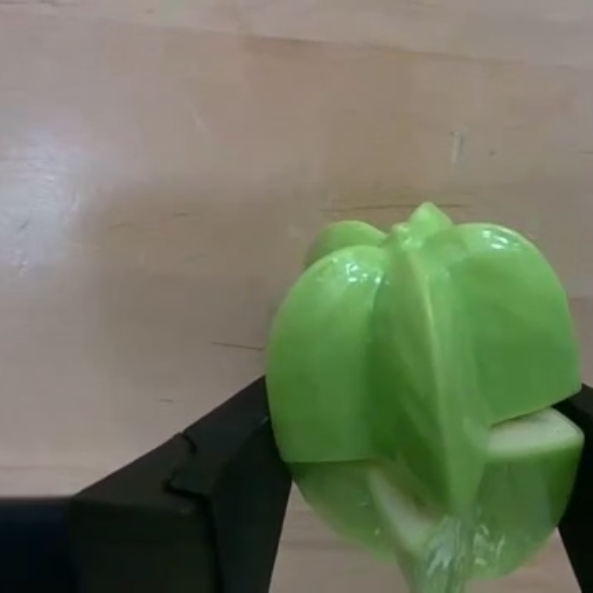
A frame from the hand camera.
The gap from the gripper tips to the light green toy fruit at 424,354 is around 37 millimeters.
